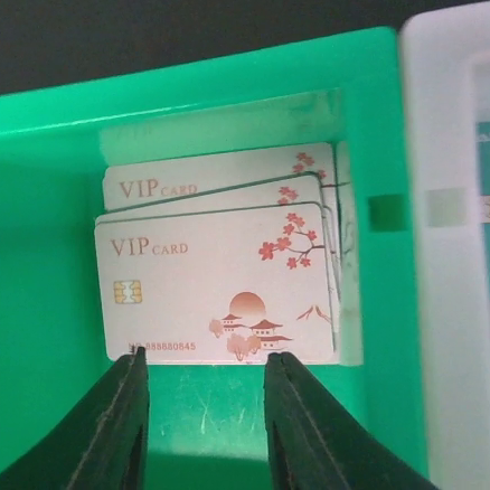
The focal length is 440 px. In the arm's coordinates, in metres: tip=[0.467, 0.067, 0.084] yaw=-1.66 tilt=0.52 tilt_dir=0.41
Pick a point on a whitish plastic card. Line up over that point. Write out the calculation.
Whitish plastic card: at (211, 288)
Where the gripper would land: (253, 313)
Gap right in the picture ≈ -0.015 m
Gap up in the picture ≈ 0.009 m
Picture right, in the arm's axes = (cos(yaw), sin(yaw)) = (cos(-1.66), sin(-1.66)) = (-0.089, -0.996)
Picture up, in the arm's axes = (-sin(yaw), cos(yaw)) = (0.996, -0.089)
Move = gap right × picture right + gap up × picture up = -0.015 × (-0.089, -0.996) + 0.009 × (0.996, -0.089) = (0.010, 0.014) m
New position = tip + move = (0.467, 0.067) + (0.010, 0.014) = (0.477, 0.081) m
Distance to move = √(0.010² + 0.014²) = 0.017 m
Lined up before the move (within 0.02 m)? 0.017 < 0.02, so yes
